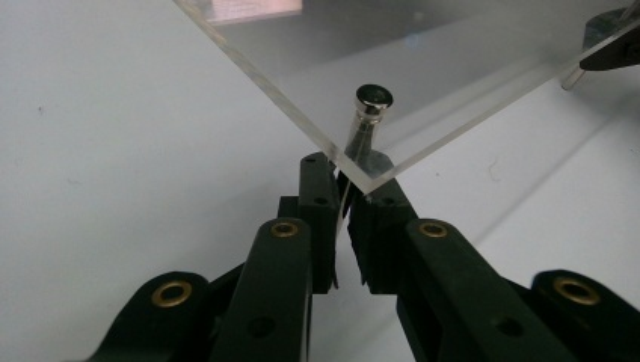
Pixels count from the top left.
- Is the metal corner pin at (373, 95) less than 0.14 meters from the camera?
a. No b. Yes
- b. Yes
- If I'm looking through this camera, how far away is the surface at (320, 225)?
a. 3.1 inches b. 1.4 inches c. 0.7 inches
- a. 3.1 inches
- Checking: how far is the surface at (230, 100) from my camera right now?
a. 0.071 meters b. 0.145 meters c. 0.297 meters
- b. 0.145 meters
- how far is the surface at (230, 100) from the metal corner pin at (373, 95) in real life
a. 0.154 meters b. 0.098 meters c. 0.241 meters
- b. 0.098 meters
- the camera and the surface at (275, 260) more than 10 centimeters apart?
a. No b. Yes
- a. No
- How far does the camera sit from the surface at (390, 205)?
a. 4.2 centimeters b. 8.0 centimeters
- b. 8.0 centimeters
